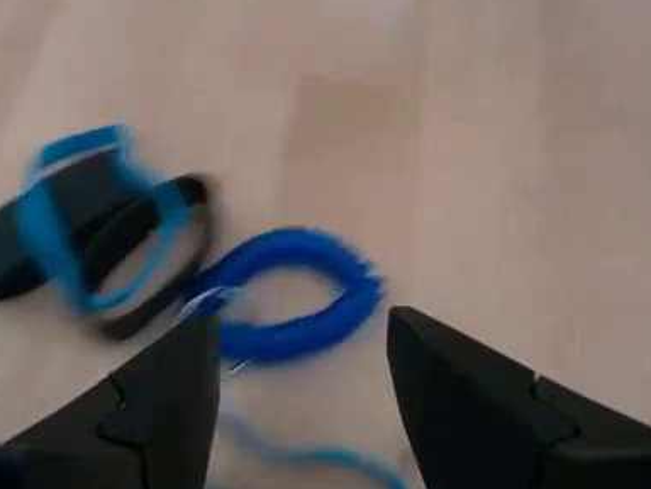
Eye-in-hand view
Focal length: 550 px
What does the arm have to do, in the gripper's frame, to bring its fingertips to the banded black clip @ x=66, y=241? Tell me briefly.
63 millimeters to the left, 2 millimeters up and 45 millimeters forward to get there.
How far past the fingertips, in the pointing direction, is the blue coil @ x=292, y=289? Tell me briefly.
About 57 millimeters along the axis.
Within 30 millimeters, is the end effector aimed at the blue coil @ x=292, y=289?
yes
